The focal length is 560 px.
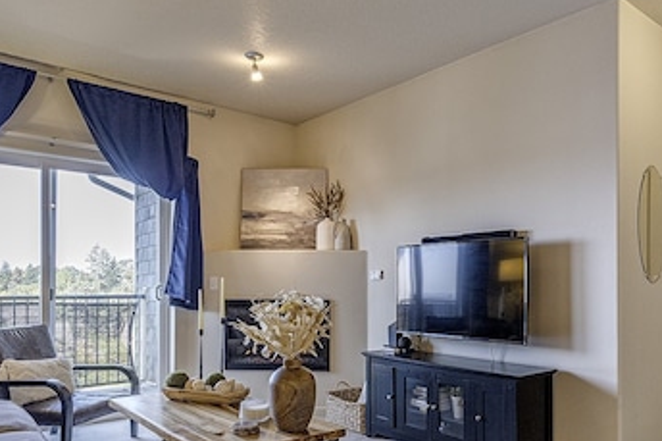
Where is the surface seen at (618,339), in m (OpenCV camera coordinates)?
(1.60, 0.66, 2.95)

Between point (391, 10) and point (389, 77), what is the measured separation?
107 centimetres

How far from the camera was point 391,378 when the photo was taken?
3.77 metres

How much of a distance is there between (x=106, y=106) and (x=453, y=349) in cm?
318

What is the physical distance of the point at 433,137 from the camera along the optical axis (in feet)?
13.8

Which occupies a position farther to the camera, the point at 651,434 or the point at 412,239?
the point at 412,239

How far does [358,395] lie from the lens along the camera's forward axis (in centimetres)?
441

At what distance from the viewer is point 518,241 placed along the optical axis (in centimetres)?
330

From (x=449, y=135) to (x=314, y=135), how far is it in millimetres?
1718

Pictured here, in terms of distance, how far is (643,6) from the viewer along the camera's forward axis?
323 centimetres

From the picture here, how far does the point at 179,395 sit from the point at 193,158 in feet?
8.16

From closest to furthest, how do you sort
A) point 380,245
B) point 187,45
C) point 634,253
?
point 634,253 < point 187,45 < point 380,245

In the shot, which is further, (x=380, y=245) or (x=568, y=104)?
(x=380, y=245)

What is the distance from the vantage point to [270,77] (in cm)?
446

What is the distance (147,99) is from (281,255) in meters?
1.64

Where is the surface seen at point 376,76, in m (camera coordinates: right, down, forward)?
(0.36, -1.08, 4.39)

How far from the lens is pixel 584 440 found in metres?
3.03

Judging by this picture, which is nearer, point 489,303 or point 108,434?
point 489,303

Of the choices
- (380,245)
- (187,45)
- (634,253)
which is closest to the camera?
(634,253)

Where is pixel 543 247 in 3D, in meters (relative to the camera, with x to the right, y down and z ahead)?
(1.31, 0.17, 3.37)

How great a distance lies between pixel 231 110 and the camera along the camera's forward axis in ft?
17.3

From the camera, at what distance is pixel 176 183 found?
4721 millimetres

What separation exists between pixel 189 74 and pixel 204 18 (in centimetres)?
93
